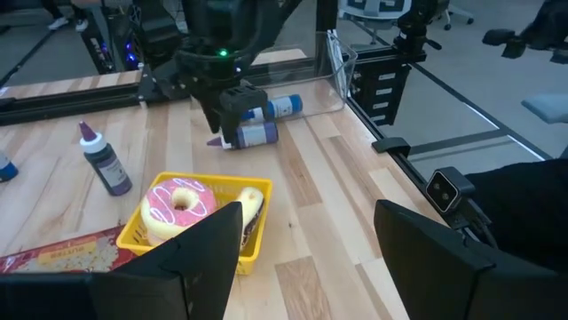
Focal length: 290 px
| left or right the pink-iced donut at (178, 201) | Left. |
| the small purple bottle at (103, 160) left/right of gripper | Left. |
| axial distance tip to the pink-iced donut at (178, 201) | 209mm. |
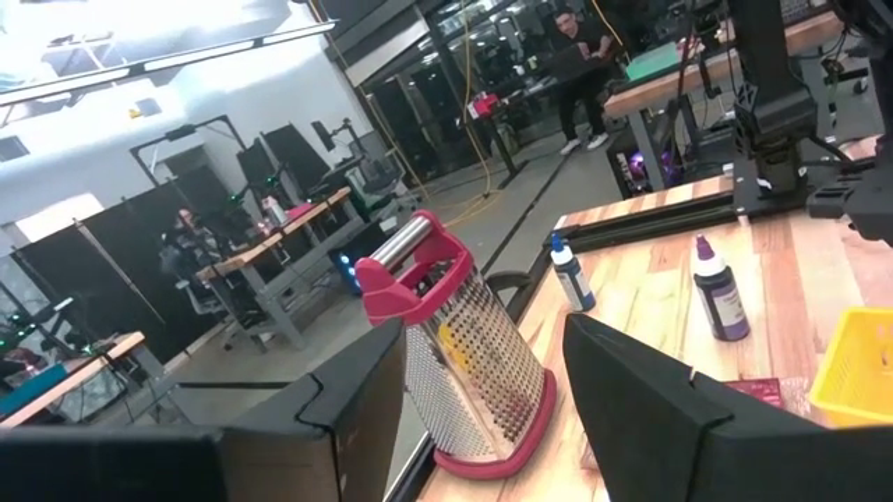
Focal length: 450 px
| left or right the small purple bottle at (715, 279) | Right. |
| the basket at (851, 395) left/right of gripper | Right. |
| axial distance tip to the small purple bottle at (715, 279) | 316mm. |
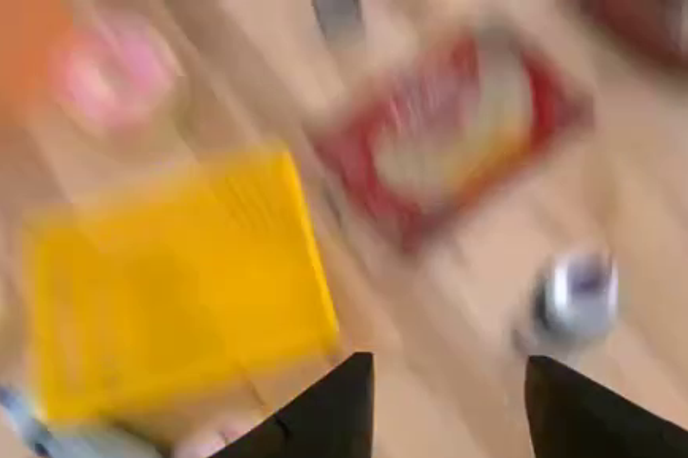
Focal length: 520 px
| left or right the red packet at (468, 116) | Right. |
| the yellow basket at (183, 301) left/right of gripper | Left. |
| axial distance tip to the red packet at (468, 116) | 248mm. |
